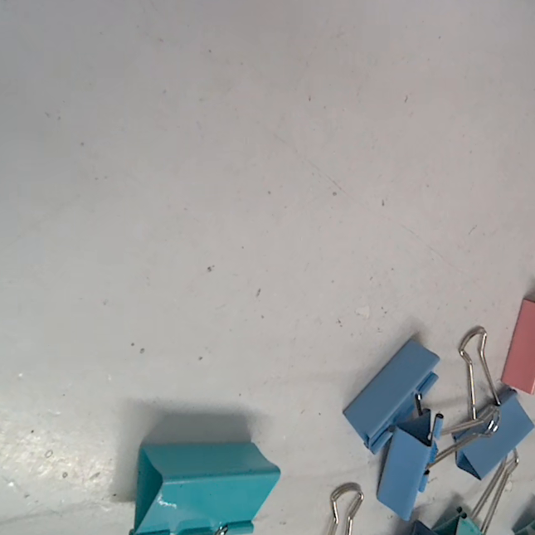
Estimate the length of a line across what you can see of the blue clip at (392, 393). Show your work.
Real size ≈ 5.2 cm
Opposite edges: (358, 434), (429, 351)
Size in the image = √((429 − 358)² + (434 − 351)²) = 109 px
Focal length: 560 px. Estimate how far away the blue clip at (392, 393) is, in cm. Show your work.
Distance = focal length × real size ÷ size in the image = 560 × 5.2 ÷ 109 = 26.7 cm
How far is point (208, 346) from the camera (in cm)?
22.0
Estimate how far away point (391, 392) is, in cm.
27.1
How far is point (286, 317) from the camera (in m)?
0.24
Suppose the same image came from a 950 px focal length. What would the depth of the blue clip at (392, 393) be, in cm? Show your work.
Distance = focal length × real size ÷ size in the image = 950 × 5.2 ÷ 109 = 45.3 cm
